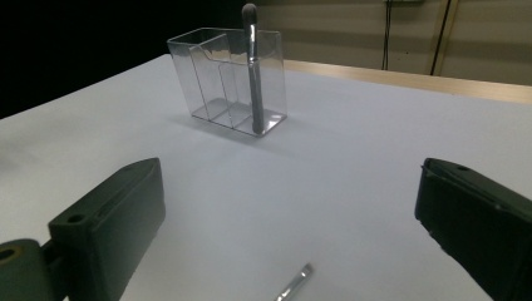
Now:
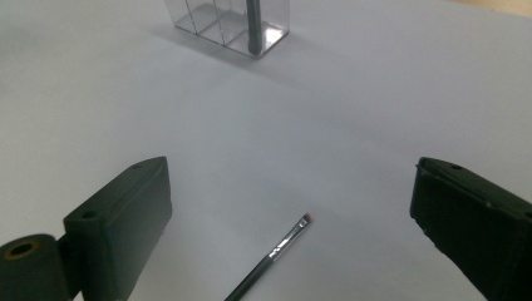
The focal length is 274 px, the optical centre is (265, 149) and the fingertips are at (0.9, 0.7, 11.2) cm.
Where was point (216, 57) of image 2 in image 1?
[225, 137]
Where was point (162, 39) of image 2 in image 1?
[180, 125]
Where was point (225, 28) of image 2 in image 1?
[233, 115]
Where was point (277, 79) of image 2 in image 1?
[278, 152]
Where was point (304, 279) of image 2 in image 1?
out of view
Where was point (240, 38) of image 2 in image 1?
[246, 122]
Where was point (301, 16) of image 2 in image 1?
[296, 105]
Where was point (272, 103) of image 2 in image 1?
[274, 171]
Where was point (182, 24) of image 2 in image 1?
[198, 113]
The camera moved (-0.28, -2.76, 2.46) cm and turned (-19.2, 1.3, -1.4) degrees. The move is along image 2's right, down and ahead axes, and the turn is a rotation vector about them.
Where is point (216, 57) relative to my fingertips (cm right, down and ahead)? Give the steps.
Match in image 1: (225, 137)
Lens distortion: small
Corrected for the turn = (225, 137) rotated by (19.2, -1.3, 1.4) degrees = (217, 39)
Disparity in y = 39 - 57 = -18 px
Pixels from centre = 39 - 149 = -110 px
Depth = (focal length * move down - pixels from centre * move ahead) / disparity = (274 * (-2.76) - (-110) * 2.46) / (-18) = (-756.24 - (-270.6)) / (-18) = -485.64 / (-18) = 27.0 cm
Right of the camera ≈ -4.8 cm
Down from the camera ≈ -9.2 cm
From the fingertips = (right, down, depth) - fingertips = (-4.8, -9.2, 27.0) - (0.9, 0.7, 11.2) = (-5.7, -9.9, 15.8) cm
Between the fingers? no
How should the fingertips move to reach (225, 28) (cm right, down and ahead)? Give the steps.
Match in image 1: (233, 115)
Lens distortion: small
Corrected for the turn = (233, 115) rotated by (19.2, -1.3, 1.4) degrees = (225, 12)
Disparity in y = 12 - 28 = -16 px
Pixels from centre = 12 - 149 = -137 px
Depth = (focal length * move down - pixels from centre * move ahead) / disparity = (274 * (-2.76) - (-137) * 2.46) / (-16) = (-756.24 - (-337.02)) / (-16) = -419.22 / (-16) = 26.2 cm
Right of the camera ≈ -3.9 cm
Down from the camera ≈ -11.7 cm
From the fingertips = (right, down, depth) - fingertips = (-3.9, -11.7, 26.2) - (0.9, 0.7, 11.2) = (-4.8, -12.4, 15.0) cm
Between the fingers? no
